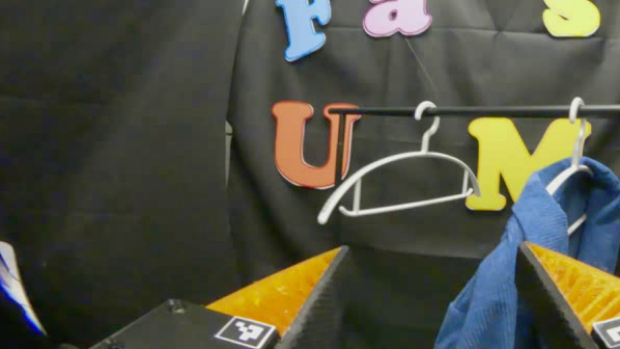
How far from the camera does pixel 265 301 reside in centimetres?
11.4

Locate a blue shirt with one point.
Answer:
[492, 328]

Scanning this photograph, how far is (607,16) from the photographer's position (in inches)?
21.00

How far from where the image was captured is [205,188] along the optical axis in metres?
1.018

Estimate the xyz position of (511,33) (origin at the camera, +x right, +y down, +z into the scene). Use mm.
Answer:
(522, -424, 686)

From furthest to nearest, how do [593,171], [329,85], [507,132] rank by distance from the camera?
[329,85] > [507,132] > [593,171]

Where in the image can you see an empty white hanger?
[399,173]

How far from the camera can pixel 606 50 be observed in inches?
22.02

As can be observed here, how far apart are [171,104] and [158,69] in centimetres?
11.8

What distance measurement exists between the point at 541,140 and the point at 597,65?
29.7 cm

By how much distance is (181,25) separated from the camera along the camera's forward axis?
0.858 m

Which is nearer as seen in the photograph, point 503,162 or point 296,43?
point 503,162

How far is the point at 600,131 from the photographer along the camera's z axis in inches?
24.25

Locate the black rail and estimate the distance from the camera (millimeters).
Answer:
[607,109], 219 millimeters

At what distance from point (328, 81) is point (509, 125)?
55.0 centimetres

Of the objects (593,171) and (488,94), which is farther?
(488,94)

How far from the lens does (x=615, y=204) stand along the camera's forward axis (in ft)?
0.970

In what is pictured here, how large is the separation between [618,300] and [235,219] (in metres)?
1.170

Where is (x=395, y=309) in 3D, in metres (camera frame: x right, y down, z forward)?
(0.226, 0.495, 0.968)

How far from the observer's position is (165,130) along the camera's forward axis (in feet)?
2.923
